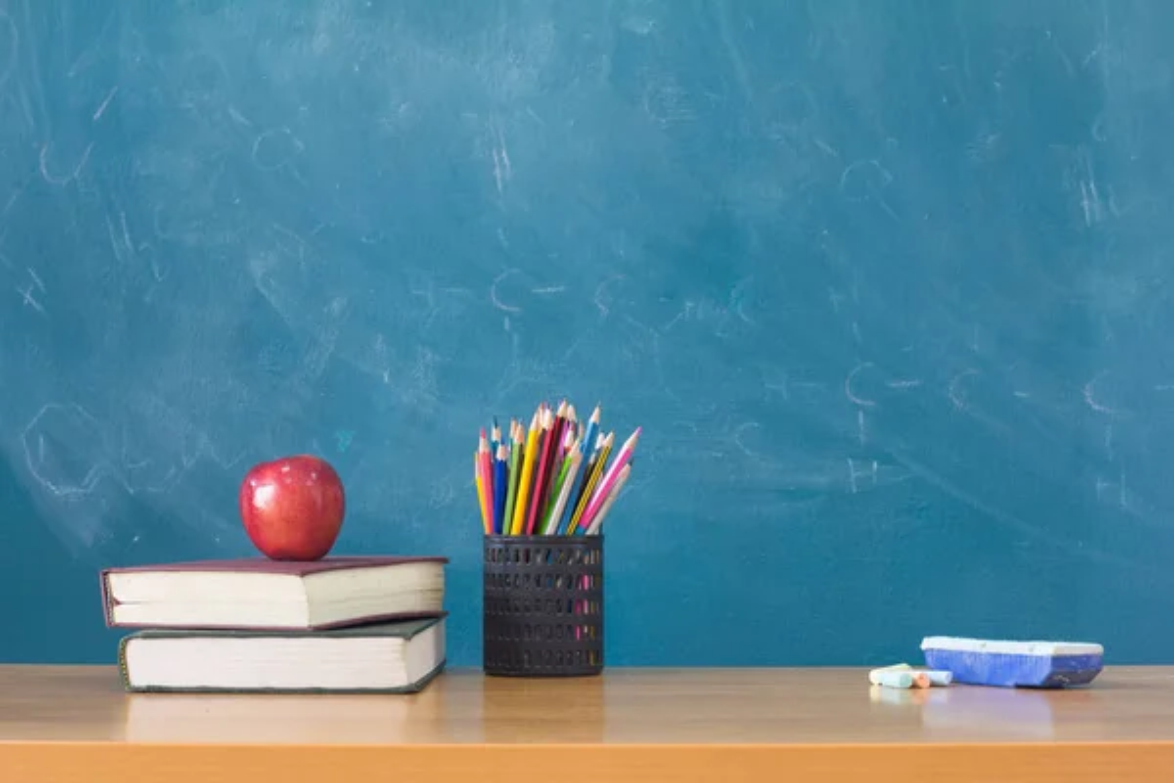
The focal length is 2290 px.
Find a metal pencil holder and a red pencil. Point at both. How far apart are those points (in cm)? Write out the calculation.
Metal pencil holder: at (542, 605), depth ≈ 164.6 cm
Red pencil: at (541, 470), depth ≈ 165.1 cm
Gap in the image plane ≈ 9.7 cm
Depth gap = 165.1 - 164.6 = 0.5 cm
Total distance = √(gap in the image plane² + depth gap²) = √(9.7² + 0.5²) = 9.7 cm
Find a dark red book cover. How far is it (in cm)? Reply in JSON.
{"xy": [265, 570], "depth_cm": 153.8}
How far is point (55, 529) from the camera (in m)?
1.880
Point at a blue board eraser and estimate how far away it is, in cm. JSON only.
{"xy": [1014, 662], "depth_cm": 158.7}
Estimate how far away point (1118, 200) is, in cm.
187.8
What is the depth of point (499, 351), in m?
1.877
